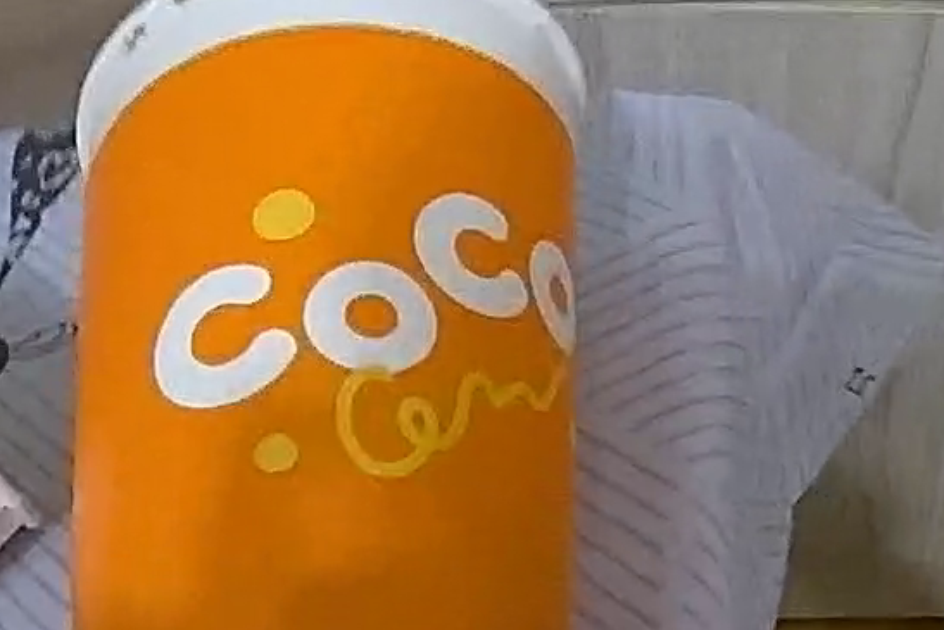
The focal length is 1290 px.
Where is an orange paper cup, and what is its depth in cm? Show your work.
Location: (323, 140)
Edge pixels: (77, 445), (572, 460)
Apparent size = √((572 − 77)² + (460 − 445)²) = 495 px
Actual size ≈ 5.6 cm
Depth = focal length × actual size ÷ apparent size = 1290 × 5.6 ÷ 495 = 14.6 cm
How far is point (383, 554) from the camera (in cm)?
12.7
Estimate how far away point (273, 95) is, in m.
0.144
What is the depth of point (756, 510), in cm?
21.0
